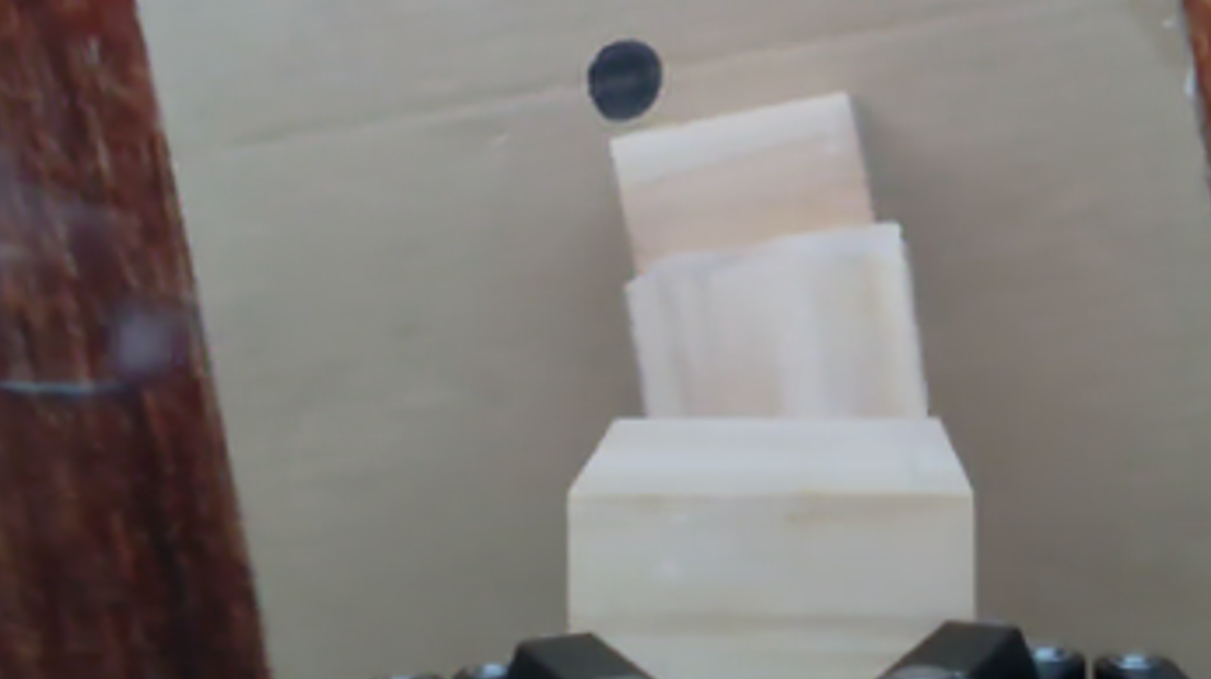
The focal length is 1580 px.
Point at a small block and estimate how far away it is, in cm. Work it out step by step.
Position in the image: (736, 180)
Edge pixels: (625, 205), (858, 156)
Span in the image = sqrt((858 - 625)^2 + (205 - 156)^2) = 238 px
Real span: about 5.8 cm
Distance = focal length * real span / span in the image = 1580 * 5.8 / 238 = 38.5 cm
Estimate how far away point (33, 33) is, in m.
0.46
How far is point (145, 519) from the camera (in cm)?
46.8
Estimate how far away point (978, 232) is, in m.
0.44
